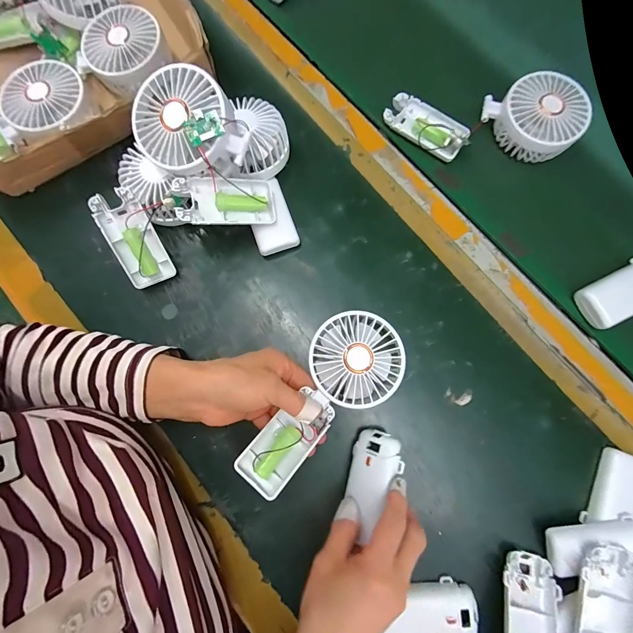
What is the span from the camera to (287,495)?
0.33 m

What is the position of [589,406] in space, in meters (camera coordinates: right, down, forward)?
(0.273, 0.090, 0.335)

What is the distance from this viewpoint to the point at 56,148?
346 millimetres

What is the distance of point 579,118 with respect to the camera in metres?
0.35

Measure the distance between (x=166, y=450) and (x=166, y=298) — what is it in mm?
154

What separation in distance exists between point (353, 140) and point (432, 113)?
0.10m

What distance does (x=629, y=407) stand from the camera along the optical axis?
1.093 feet

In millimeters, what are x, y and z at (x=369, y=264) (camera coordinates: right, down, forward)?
(57, -56, 360)

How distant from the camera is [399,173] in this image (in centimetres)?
37.8

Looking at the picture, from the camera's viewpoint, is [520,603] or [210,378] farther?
[520,603]

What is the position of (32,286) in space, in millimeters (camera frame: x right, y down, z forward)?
(-309, -33, 364)

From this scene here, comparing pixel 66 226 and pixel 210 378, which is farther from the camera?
pixel 66 226

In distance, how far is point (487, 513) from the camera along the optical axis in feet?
1.06

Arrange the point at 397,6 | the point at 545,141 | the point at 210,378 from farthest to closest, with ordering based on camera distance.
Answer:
the point at 397,6, the point at 545,141, the point at 210,378

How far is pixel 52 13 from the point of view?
14.60 inches

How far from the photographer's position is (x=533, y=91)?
0.36m

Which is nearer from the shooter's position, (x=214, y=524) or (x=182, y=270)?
(x=214, y=524)

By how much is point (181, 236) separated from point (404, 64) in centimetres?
49.8

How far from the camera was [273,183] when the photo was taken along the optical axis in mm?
360

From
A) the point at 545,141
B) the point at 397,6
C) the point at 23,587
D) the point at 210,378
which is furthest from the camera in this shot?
the point at 397,6

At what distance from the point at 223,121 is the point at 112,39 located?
0.683 ft

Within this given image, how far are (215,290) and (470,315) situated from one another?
271 mm

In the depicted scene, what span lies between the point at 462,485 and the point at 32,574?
1.086 ft
